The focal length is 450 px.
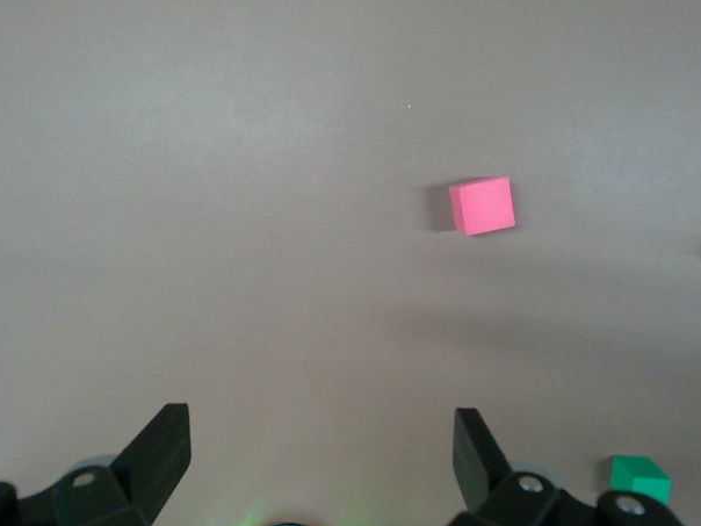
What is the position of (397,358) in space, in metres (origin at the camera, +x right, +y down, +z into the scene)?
(0.066, 0.134, 0.632)

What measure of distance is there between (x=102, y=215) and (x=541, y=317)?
2.018 feet

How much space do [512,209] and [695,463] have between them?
0.482 metres

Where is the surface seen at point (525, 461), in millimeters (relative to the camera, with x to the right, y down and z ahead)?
(256, 291, 654)

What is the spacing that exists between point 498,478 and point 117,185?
62.1 centimetres

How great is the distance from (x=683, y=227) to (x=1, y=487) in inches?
28.10

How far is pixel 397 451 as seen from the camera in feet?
2.161

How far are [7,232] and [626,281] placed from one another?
2.787 feet

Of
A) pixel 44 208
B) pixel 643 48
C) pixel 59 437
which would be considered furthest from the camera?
pixel 59 437

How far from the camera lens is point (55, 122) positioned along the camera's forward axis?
58.9 centimetres

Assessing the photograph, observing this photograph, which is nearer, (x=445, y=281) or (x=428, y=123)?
(x=428, y=123)

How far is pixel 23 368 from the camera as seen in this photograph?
0.655 m

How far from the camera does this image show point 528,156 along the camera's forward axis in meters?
0.575

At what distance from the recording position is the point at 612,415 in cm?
63.6

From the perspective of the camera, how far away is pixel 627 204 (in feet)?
1.909

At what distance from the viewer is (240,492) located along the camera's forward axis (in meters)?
0.681

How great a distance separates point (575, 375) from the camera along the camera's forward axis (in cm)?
62.8

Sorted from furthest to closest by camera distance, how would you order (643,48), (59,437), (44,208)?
(59,437), (44,208), (643,48)

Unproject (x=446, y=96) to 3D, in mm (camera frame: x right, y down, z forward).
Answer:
(121, -209, 566)

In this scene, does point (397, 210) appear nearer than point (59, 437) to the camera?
Yes

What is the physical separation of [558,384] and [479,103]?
40.0 centimetres

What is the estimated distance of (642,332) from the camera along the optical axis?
61.3cm
